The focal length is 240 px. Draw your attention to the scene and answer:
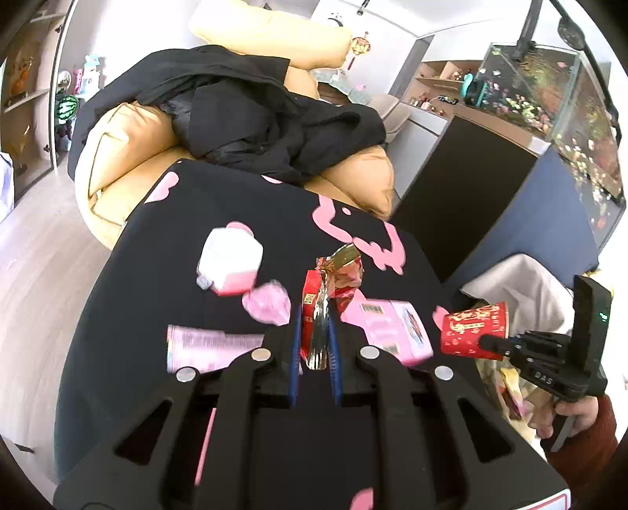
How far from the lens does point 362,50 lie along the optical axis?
2.958 meters

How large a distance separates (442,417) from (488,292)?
2.230 feet

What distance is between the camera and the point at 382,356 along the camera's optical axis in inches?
2.92

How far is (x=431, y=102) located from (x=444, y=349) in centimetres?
338.8

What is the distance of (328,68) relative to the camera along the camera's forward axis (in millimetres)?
794

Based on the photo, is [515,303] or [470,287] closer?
[515,303]

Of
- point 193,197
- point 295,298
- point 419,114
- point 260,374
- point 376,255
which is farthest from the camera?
point 419,114

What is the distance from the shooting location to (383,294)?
0.343 metres

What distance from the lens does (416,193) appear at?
838 millimetres

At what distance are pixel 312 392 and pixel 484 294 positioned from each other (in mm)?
603

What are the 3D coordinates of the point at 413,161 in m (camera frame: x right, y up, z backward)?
(1.064, 0.935, -2.244)

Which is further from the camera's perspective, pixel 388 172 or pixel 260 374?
pixel 388 172

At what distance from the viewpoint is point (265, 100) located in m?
0.478

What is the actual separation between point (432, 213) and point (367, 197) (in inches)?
12.64

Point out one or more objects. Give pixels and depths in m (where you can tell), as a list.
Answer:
- flat pink packet (208, 347): 0.168 m
- white bag (518, 286)
- small pink crumpled wrapper (269, 302): 0.245 m
- box (389, 326): 0.226 m
- pink-and-white hexagonal container (230, 261): 0.218 m
- red foil wrapper (334, 286)

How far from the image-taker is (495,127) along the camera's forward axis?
0.468 meters

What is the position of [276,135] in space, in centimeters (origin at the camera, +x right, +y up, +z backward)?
(-8.8, 28.5, -54.2)

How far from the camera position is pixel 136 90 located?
307mm
